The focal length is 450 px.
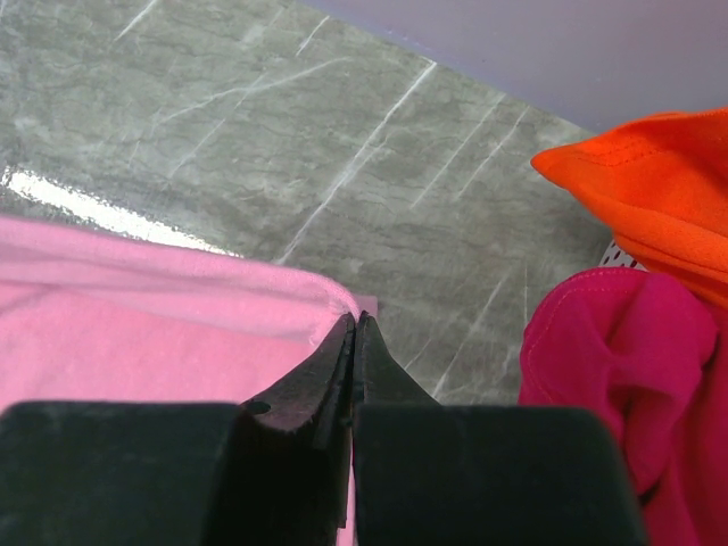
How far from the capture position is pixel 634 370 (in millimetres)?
130

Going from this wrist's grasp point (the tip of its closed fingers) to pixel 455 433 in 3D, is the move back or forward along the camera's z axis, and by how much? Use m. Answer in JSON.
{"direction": "back", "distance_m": 0.117}

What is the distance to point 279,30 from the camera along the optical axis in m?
0.259

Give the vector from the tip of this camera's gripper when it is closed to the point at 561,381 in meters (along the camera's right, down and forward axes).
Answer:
(0.069, 0.019, 0.001)

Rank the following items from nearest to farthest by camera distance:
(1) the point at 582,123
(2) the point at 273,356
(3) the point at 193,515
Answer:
(3) the point at 193,515 < (2) the point at 273,356 < (1) the point at 582,123

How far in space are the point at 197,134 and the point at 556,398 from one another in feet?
0.737

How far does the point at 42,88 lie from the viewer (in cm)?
24.4

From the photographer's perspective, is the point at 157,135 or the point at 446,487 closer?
the point at 446,487

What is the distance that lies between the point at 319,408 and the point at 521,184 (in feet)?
0.754

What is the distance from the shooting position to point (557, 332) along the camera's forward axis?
0.510 ft

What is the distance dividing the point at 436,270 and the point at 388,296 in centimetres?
3.2

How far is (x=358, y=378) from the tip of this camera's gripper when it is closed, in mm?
57

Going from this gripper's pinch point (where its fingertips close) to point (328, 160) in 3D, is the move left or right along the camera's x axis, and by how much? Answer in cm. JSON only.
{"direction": "left", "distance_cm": 2.0}

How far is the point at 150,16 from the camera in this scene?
0.252 metres

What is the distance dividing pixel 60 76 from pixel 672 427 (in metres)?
0.328

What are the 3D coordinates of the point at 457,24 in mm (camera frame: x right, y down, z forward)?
(48, -141, 254)

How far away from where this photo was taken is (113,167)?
0.246 m

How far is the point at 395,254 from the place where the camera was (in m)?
0.259

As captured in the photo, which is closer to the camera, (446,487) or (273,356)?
(446,487)

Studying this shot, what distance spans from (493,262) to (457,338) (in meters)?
0.050

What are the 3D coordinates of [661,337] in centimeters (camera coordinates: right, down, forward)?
(9.0, 2.1, 13.9)

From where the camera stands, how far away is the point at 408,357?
0.842 ft

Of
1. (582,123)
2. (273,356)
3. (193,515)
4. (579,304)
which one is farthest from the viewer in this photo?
(582,123)

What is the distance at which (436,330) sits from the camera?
259 millimetres

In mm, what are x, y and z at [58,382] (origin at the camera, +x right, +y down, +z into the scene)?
(-167, 59, 235)

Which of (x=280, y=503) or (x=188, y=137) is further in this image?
(x=188, y=137)

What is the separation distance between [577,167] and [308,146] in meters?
0.143
